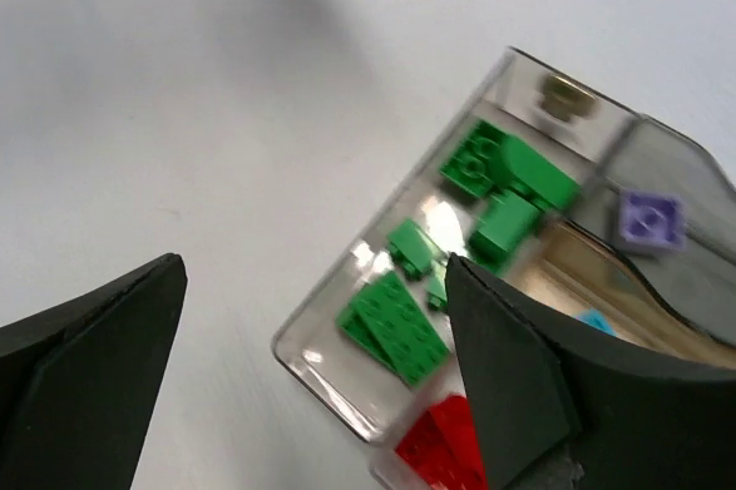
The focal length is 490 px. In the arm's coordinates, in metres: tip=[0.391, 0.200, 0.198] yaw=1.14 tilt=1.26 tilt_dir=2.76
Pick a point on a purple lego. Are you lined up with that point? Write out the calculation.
Purple lego: pixel (651, 224)
Going straight down, the gripper lands at: (365, 333)
Error right in the image ≈ 0.171 m
Error up in the image ≈ 0.060 m
Image right, in the arm's axes = (cos(yaw), sin(yaw)) = (cos(1.14), sin(1.14)) = (0.418, 0.909)
Image up, in the arm's axes = (-sin(yaw), cos(yaw)) = (-0.909, 0.418)
Move = error right × image right + error up × image up = 0.171 × (0.418, 0.909) + 0.060 × (-0.909, 0.418) = (0.017, 0.181) m
Goal = tip + move = (0.391, 0.200) + (0.017, 0.181) = (0.408, 0.381) m
Length of the move = √(0.017² + 0.181²) = 0.182 m
Lined up (within 0.02 m)? 0.182 ≥ 0.02, so no
